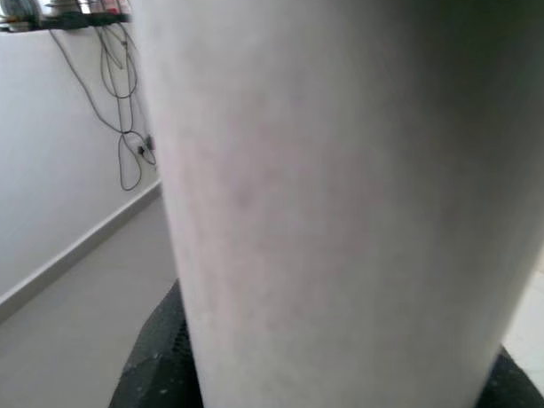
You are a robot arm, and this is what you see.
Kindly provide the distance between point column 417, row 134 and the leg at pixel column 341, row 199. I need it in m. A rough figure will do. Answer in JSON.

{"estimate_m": 0.01}

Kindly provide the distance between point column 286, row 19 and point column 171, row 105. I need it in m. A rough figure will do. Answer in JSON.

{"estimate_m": 0.02}

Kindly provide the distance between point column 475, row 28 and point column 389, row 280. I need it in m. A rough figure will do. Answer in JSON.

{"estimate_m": 0.03}

